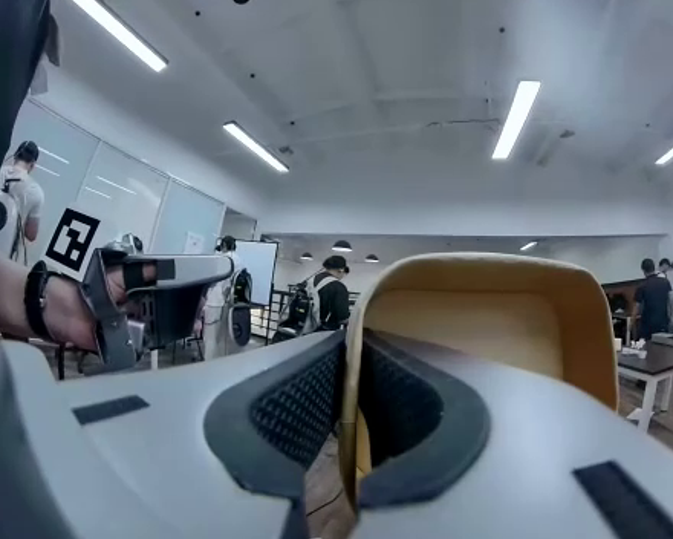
Input: Not the pixel distance, the real one: how far is the point at (x=474, y=210) from the point at (x=317, y=150) (feet)? Return JSON.
Output: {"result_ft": 10.4}
Input: How far is the point at (x=474, y=210) from me, looking through this camera (feet)? Return JSON.
Output: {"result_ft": 11.1}
Input: Camera-to-point at (x=317, y=150) range (feet)? Return JSON.
Output: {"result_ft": 13.7}
Input: Tell which is farther away: the point at (x=199, y=212) or the point at (x=143, y=236). Return JSON.
Output: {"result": "point at (x=199, y=212)"}
Input: What distance separates the point at (x=216, y=164) from the camera (feet)? Return JSON.
Output: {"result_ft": 12.2}
Input: Could you estimate how far the point at (x=508, y=202) is from the camera (feet)? Return JSON.
Output: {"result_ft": 10.4}
